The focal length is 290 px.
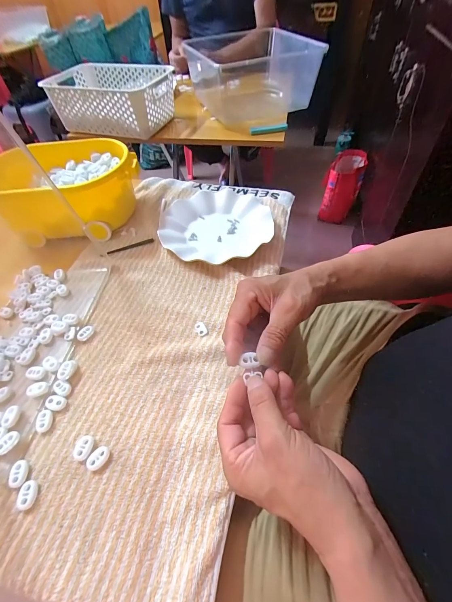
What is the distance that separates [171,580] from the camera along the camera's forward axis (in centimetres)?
22.3

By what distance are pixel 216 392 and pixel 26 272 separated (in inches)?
13.61

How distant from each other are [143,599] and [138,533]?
0.041 metres

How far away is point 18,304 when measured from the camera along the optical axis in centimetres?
39.8

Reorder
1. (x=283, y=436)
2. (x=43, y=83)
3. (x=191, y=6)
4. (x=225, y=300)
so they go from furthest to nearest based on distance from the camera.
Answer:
(x=191, y=6)
(x=43, y=83)
(x=225, y=300)
(x=283, y=436)

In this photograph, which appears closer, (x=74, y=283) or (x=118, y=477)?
(x=118, y=477)

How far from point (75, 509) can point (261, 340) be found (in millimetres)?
226

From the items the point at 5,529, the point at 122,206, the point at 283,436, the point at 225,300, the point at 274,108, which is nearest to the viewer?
the point at 283,436

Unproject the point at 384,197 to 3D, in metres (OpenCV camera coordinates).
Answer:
(0.678, -0.442, 1.222)

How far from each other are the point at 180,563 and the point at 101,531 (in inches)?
2.91

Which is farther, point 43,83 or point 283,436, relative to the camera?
point 43,83

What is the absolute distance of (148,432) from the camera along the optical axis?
0.959 ft

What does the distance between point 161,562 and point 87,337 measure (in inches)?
9.62

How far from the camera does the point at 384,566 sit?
6.66 inches

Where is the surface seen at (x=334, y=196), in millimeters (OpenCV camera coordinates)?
(460, -444, 1210)

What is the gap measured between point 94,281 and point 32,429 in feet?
0.676

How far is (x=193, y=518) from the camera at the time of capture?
0.247m

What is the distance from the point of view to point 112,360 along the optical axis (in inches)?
13.59

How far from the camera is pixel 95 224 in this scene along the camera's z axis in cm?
45.6

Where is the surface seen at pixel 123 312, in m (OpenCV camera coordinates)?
(-0.139, 0.016, 0.390)

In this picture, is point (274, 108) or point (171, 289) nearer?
point (171, 289)

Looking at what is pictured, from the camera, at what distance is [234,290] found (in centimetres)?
40.5

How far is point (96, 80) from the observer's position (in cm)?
83.3
